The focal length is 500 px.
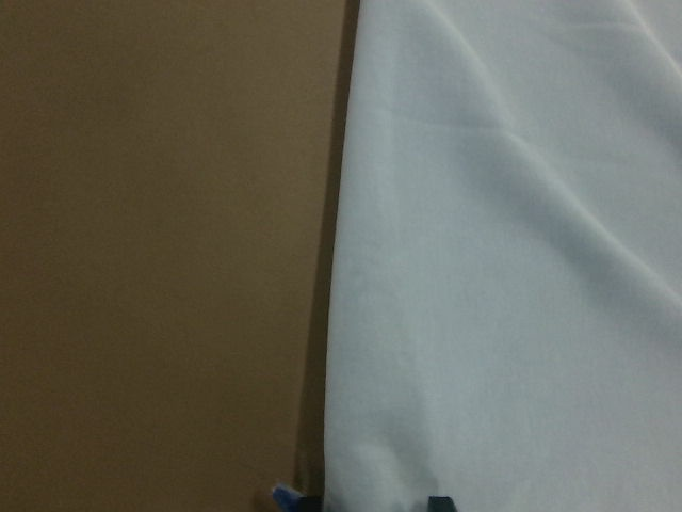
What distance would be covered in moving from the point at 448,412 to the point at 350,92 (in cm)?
11.8

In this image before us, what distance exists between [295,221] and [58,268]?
73mm

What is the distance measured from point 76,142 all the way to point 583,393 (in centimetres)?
19.8

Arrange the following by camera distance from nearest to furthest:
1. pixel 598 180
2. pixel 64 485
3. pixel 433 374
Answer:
pixel 64 485 → pixel 433 374 → pixel 598 180

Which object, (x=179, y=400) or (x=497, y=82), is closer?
(x=179, y=400)

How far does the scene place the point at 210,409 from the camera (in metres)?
0.155

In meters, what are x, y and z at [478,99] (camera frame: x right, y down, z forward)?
(0.052, -0.061, 0.189)

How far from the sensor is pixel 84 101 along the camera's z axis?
154 mm

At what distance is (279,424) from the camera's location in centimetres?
16.0

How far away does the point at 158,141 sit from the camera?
158 millimetres

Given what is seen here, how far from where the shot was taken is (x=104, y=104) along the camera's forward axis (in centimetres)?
15.5

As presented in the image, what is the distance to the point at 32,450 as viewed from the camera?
0.142 metres

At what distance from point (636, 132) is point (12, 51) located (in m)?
0.231

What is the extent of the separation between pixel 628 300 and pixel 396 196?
104 millimetres

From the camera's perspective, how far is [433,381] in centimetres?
17.2

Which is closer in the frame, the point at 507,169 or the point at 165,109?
the point at 165,109

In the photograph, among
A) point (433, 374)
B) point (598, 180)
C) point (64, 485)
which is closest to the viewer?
point (64, 485)

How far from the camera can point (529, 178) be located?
7.51 inches

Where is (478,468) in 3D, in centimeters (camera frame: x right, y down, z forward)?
(4.8, 7.4, 17.4)

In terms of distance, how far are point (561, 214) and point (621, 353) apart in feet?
0.196

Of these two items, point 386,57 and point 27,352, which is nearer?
point 27,352

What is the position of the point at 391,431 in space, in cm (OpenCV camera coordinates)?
(1.6, 5.6, 16.2)

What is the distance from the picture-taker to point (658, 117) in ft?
0.687
